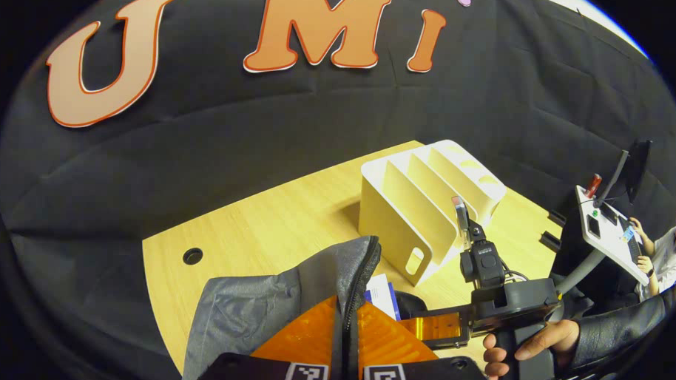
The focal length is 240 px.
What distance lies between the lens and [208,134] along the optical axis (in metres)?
0.474

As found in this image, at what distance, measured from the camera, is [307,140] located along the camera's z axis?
2.216 feet

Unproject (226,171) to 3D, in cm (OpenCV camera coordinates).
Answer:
(-29.5, -5.9, 58.0)

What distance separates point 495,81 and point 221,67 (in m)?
1.029

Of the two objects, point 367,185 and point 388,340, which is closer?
point 388,340

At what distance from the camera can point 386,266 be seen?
49.6 centimetres

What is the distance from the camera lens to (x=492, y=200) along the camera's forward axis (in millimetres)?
478

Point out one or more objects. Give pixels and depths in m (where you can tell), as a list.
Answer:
- book (382, 293)
- cream bookshelf (421, 205): 0.476 m
- grey schoolbag (255, 306)

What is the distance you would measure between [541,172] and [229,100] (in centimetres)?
132.3

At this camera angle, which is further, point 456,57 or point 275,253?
point 456,57

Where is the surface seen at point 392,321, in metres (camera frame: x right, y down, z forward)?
(0.027, 0.075, 0.100)

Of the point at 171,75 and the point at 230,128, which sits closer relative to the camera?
the point at 171,75

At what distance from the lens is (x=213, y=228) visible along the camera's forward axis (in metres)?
0.581

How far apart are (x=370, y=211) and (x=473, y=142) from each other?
79.4 centimetres

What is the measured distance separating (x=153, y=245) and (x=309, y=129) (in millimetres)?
595

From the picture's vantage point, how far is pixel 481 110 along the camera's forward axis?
88.1cm

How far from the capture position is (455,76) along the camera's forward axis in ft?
2.745

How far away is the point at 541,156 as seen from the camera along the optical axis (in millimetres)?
817
